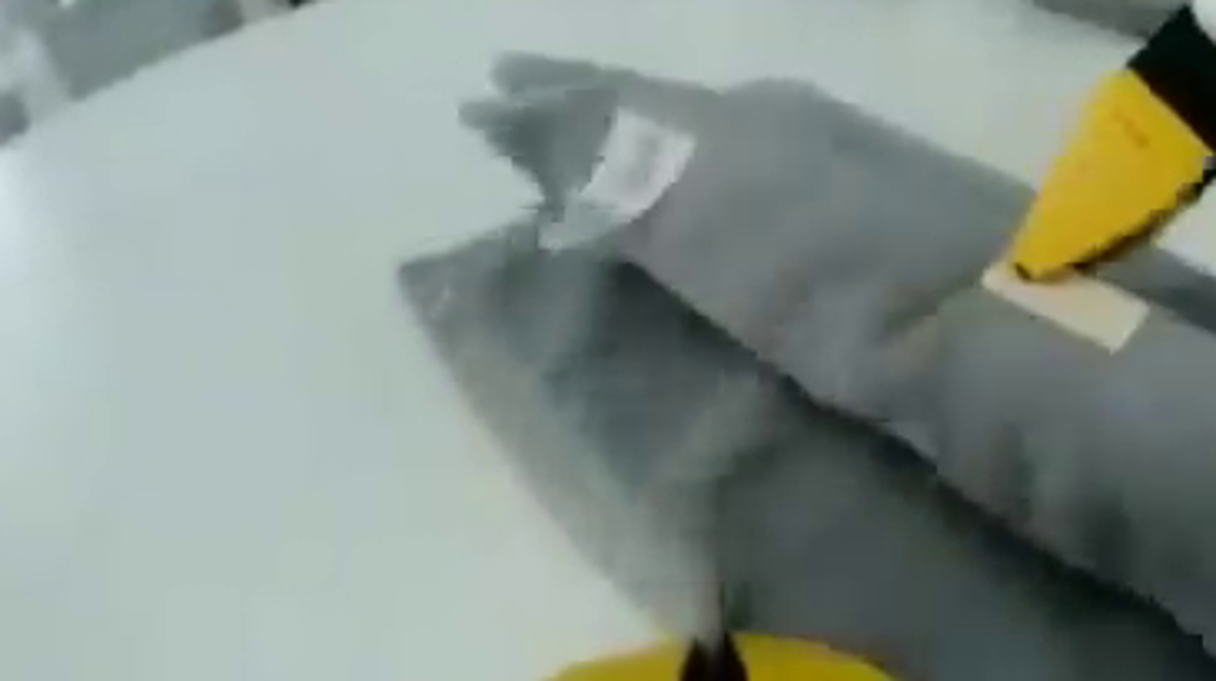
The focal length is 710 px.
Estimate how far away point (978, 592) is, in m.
0.12
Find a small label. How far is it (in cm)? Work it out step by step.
Position in the image: (646, 154)
Edges: (587, 242), (660, 126)
Size in pixels = √((660 − 587)² + (242 − 126)²) = 137 px
Actual size ≈ 4.4 cm
Distance = focal length × actual size ÷ size in pixels = 710 × 4.4 ÷ 137 = 22.8 cm
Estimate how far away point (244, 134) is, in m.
0.38
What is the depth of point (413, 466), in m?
0.17
